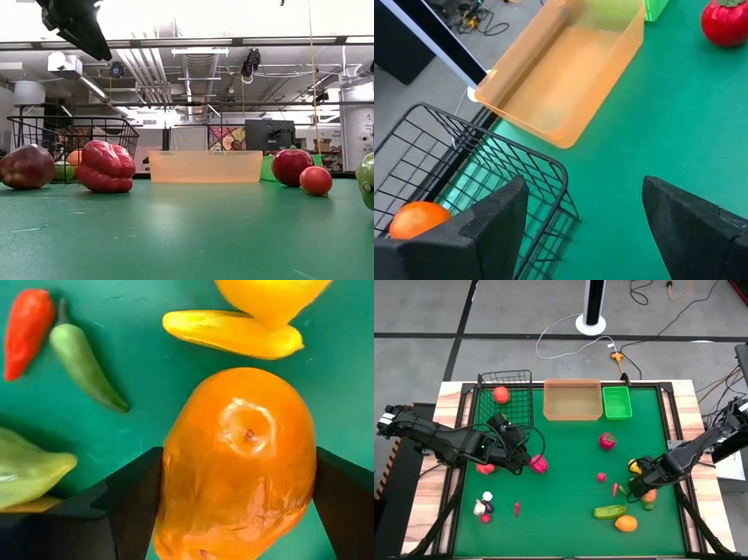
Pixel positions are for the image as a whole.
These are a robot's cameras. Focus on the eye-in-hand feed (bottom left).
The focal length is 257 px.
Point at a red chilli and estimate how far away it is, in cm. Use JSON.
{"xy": [29, 328], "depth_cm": 12.5}
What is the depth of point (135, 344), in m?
0.14
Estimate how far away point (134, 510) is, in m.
0.07
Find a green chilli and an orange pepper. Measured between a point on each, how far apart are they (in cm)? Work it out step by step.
Green chilli: at (86, 359), depth ≈ 13.0 cm
Orange pepper: at (238, 462), depth ≈ 8.3 cm
Difference across the image ≈ 8.6 cm
Depth difference = 13.0 − 8.3 = 4.7 cm
Straight-line distance = √(difference across the image² + depth difference²) = √(8.6² + 4.7²) = 9.8 cm
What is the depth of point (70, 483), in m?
0.19
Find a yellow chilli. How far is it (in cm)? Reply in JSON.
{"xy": [230, 334], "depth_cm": 11.9}
